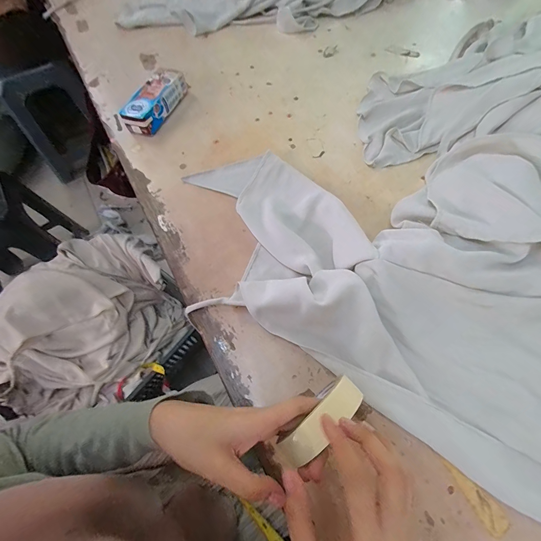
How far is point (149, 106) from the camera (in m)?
0.515
